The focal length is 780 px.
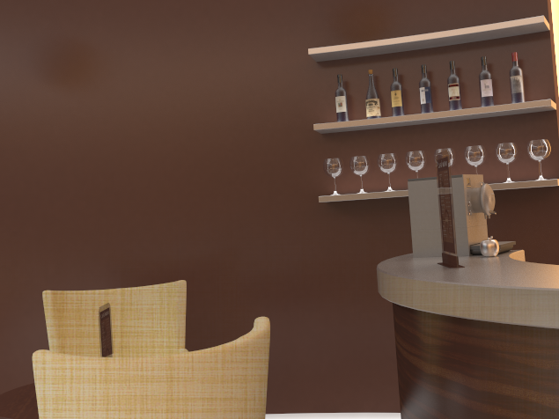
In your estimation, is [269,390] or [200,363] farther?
[269,390]

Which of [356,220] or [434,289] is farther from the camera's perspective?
[356,220]

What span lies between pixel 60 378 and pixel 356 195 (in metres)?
2.74

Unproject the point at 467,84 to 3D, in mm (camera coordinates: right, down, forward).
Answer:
(1088, -729, 4538)

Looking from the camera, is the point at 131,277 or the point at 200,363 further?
the point at 131,277

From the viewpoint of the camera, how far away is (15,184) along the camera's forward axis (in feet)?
16.0

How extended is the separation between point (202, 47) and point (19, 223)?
62.9 inches

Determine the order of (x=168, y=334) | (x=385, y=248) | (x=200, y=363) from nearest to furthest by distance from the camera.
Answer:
1. (x=200, y=363)
2. (x=168, y=334)
3. (x=385, y=248)

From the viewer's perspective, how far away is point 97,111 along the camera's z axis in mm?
4905

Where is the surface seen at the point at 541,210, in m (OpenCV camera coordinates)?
(1.46, 0.01, 4.40)

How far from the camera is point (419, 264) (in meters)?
3.00

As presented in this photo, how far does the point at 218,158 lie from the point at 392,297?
241cm

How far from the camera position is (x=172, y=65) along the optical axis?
16.1 feet

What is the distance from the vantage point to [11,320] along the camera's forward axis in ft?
16.0

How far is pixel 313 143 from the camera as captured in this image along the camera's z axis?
4.79 m

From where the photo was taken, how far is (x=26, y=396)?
3.07 meters

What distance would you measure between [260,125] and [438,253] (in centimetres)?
185

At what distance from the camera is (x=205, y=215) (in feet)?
16.0

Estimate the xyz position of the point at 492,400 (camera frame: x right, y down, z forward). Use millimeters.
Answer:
(596, 535, 2225)

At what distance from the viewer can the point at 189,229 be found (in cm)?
489

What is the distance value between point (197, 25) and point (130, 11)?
44cm

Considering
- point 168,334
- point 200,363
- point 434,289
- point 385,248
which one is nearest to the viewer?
point 200,363

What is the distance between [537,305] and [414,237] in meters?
1.39
